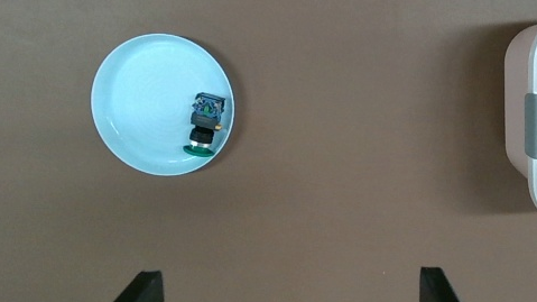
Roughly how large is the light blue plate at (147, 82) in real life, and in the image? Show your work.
Real size ≈ 18.4 cm
Opposite edges: (92, 104), (233, 104)
Apparent size = 233 − 92 = 141 px
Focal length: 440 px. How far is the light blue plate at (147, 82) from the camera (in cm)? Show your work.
Depth = focal length × real size ÷ apparent size = 440 × 18.4 ÷ 141 = 57.4 cm
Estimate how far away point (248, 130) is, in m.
0.582
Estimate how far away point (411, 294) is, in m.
0.618
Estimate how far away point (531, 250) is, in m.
0.605
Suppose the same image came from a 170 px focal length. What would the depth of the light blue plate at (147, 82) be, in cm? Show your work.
Depth = focal length × real size ÷ apparent size = 170 × 18.4 ÷ 141 = 22.2 cm
